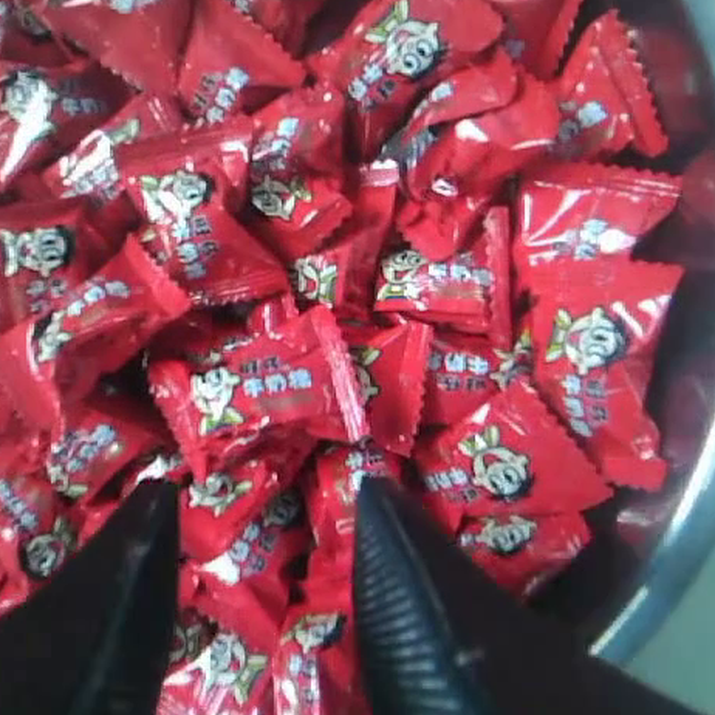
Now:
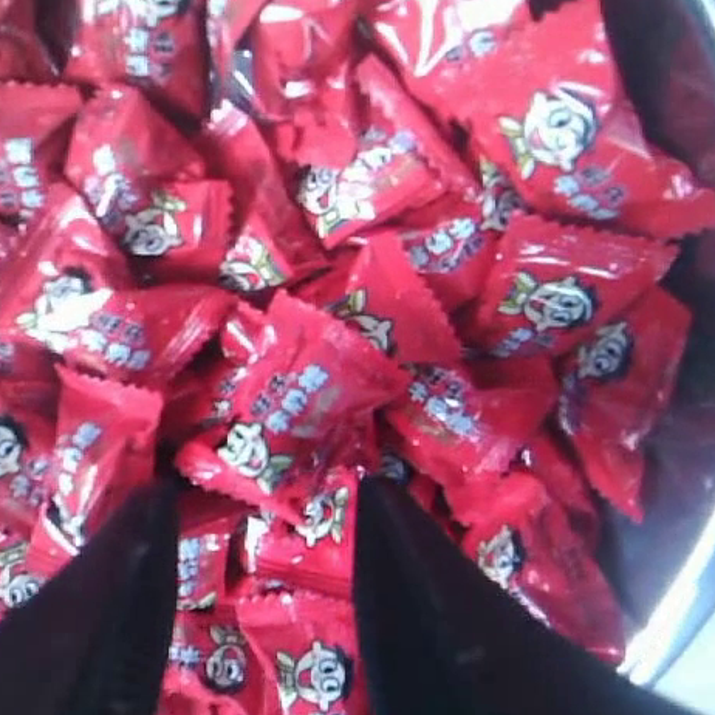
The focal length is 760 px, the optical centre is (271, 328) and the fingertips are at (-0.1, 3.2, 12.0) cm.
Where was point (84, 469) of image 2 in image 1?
[97, 306]
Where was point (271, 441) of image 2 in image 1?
[238, 396]
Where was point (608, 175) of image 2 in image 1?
[605, 397]
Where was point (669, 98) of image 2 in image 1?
[678, 383]
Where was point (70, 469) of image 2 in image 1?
[87, 300]
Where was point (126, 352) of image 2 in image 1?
[192, 256]
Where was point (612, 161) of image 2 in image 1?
[614, 388]
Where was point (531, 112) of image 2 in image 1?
[585, 317]
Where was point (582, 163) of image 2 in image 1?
[594, 374]
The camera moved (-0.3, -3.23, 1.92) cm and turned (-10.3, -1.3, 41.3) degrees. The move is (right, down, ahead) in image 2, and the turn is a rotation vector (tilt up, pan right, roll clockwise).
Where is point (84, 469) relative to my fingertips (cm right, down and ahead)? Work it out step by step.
Match in image 1: (97, 306)
Lens distortion: small
Without the rotation = (97, 306) rotated by (10.3, 1.3, -41.3) degrees = (94, 295)
Shift in y = 295 - 469 = -174 px
Pixels from centre = 295 - 328 = -33 px
Depth = (focal length × move down - pixels from centre × move ahead) / shift = (760 × (-3.23) - (-33) × 1.92) / (-174) = (-2454.8 - (-63.36)) / (-174) = -2391.44 / (-174) = 13.7 cm
Right of the camera = (x - centre x) × depth / focal length = (84 - 271) × 13.7 / 760 = -3.4 cm
Down from the camera = (y - centre y) × depth / focal length = (469 - 328) × 13.7 / 760 = 2.5 cm
From the fingertips = (right, down, depth) - fingertips = (-3.4, 2.5, 13.7) - (-0.1, 3.2, 12.0) = (-3.3, -0.7, 1.7) cm
Would closing now pinch that exact spot? no
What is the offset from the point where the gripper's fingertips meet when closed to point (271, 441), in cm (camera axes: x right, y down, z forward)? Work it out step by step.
Match in image 1: (238, 396)
Lens distortion: small
Without the rotation = (238, 396) rotated by (10.3, 1.3, -41.3) degrees = (260, 269)
Shift in y = 269 - 441 = -172 px
Pixels from centre = 269 - 328 = -59 px
Depth = (focal length × move down - pixels from centre × move ahead) / shift = (760 × (-3.23) - (-59) × 1.92) / (-172) = (-2454.8 - (-113.28)) / (-172) = -2341.52 / (-172) = 13.6 cm
Right of the camera = (x - centre x) × depth / focal length = (271 - 271) × 13.6 / 760 = 0.0 cm
Down from the camera = (y - centre y) × depth / focal length = (441 - 328) × 13.6 / 760 = 2.0 cm
From the fingertips = (right, down, depth) - fingertips = (0.0, 2.0, 13.6) - (-0.1, 3.2, 12.0) = (0.1, -1.2, 1.6) cm
Would closing now pinch that exact spot? no
